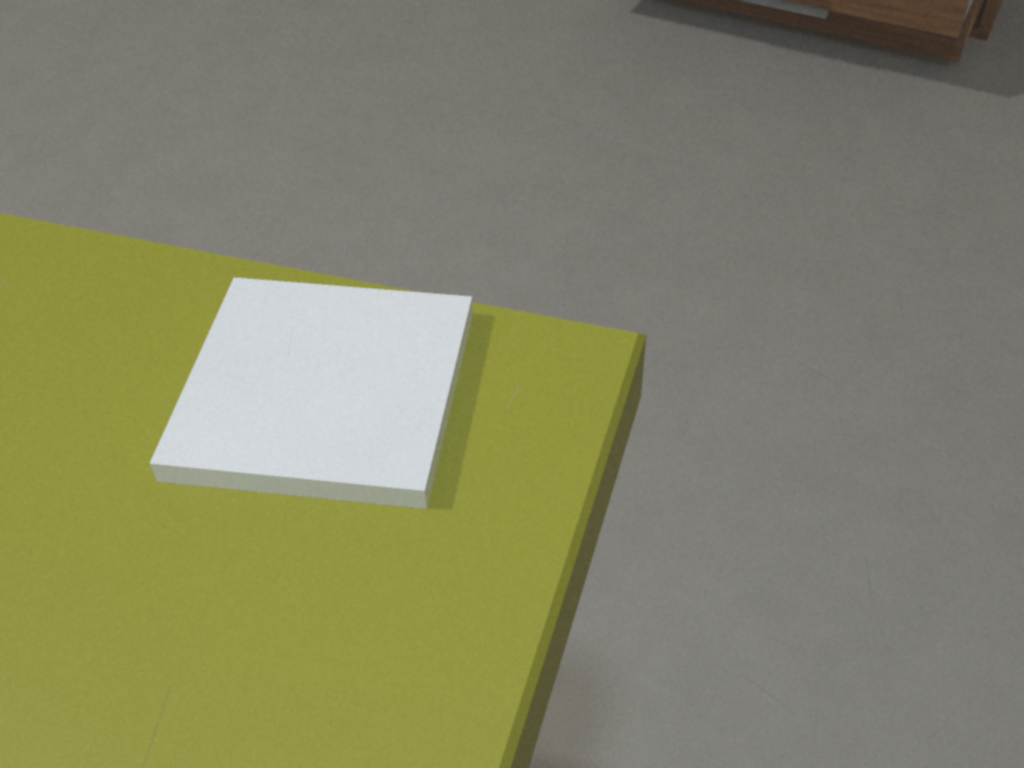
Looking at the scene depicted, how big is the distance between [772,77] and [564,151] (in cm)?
32.0

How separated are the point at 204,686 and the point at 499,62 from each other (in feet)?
4.704

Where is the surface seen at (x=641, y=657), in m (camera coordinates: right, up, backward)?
(0.107, -0.226, -0.974)

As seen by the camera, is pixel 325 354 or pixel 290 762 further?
pixel 325 354

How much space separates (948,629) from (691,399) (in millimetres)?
324

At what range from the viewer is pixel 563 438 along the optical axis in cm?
30.3

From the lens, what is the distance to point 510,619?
0.267m

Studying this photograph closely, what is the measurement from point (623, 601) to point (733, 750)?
0.514 ft

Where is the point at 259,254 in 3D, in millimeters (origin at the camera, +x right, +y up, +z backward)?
(-286, 147, -1336)

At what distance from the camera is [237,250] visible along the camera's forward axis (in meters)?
1.342

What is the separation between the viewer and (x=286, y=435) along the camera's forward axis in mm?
297

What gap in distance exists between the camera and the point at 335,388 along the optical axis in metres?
0.307

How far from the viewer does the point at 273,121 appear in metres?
1.516

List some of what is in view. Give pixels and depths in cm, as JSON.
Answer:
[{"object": "tile", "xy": [319, 393], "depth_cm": 30.6}]

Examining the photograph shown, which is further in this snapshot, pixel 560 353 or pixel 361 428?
pixel 560 353

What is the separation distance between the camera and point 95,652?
0.865 feet

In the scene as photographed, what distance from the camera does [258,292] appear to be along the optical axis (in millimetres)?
334
